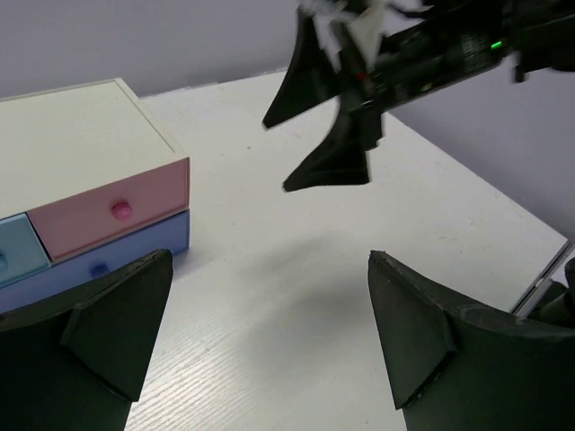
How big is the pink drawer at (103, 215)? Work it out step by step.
Physical span ≈ 15.0 cm
Opposite edges: (40, 237), (188, 187)
Span in pixels = √((188 - 40)² + (237 - 187)²) = 156 px
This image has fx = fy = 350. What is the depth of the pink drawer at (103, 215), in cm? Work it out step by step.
Distance = focal length × physical span / span in pixels = 350 × 15.0 / 156 = 33.7 cm
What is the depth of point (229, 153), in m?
0.632
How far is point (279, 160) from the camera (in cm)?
64.6
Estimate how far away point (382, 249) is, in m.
0.547
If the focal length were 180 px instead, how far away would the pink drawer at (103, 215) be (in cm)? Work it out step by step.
Distance = focal length × physical span / span in pixels = 180 × 15.0 / 156 = 17.3 cm
